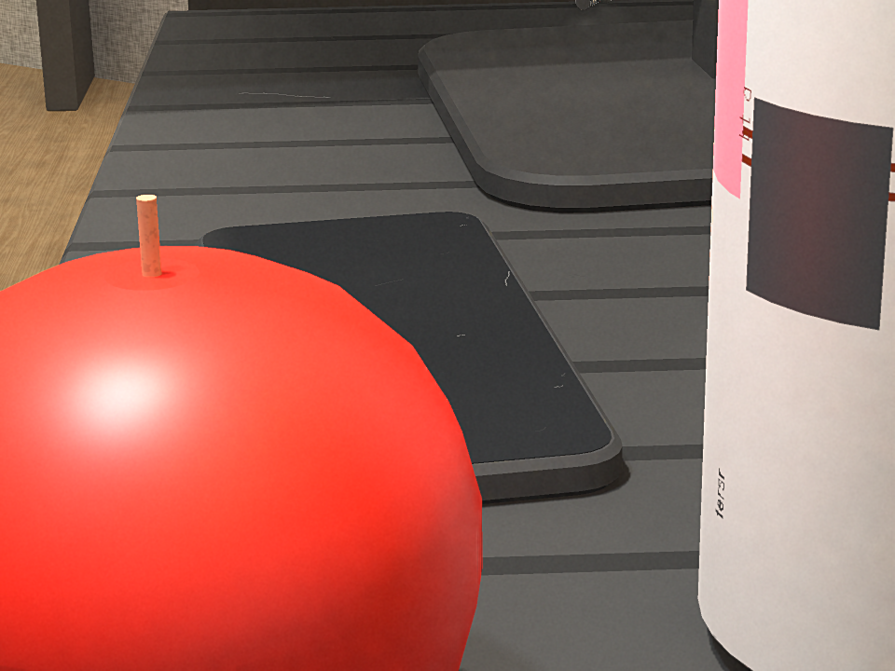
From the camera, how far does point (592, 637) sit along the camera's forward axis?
1.056ft

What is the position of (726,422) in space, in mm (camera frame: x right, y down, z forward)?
(41, 13, 295)

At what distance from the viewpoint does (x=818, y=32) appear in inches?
10.24

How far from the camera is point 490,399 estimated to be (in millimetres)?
390

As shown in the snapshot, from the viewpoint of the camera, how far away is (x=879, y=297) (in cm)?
26.7

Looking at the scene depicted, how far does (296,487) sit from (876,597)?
93mm

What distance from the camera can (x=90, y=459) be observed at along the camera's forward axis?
23.3 cm

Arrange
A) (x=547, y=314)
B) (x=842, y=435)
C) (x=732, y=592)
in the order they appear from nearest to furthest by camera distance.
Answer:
(x=842, y=435) → (x=732, y=592) → (x=547, y=314)

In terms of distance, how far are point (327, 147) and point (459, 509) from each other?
1.098ft

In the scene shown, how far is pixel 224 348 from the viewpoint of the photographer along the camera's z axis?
0.243 metres

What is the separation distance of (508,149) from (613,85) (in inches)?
2.90

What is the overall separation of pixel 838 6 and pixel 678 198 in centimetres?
26.5

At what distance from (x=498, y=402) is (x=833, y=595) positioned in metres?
0.115

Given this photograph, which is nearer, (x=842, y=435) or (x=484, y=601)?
(x=842, y=435)

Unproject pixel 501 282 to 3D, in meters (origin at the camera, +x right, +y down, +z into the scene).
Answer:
(0.012, -0.012, 0.450)

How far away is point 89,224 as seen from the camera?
519mm

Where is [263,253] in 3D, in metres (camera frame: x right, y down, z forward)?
(-0.043, -0.019, 0.472)

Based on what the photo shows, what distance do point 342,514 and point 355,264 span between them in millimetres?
228

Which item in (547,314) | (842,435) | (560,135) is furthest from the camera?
(560,135)

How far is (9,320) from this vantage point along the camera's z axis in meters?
0.251

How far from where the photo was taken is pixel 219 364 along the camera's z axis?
0.789 ft

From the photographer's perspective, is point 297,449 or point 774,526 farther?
point 774,526
